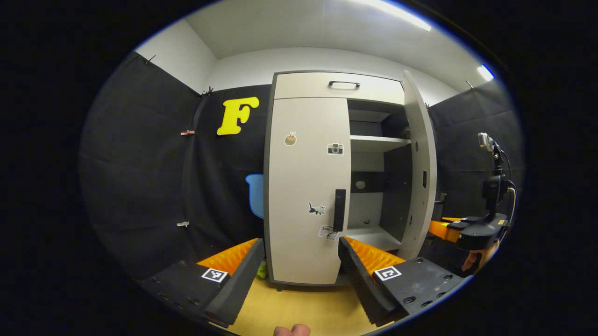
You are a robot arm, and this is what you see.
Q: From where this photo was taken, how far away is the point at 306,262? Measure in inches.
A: ~17.6 inches
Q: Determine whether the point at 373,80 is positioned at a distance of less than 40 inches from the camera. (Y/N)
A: Y
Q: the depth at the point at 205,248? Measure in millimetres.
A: ~847 millimetres
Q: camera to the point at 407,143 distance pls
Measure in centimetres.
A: ~43.9 centimetres
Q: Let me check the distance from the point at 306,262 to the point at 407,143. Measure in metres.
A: ~0.617 metres
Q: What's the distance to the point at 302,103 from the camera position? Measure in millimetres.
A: ~469 millimetres
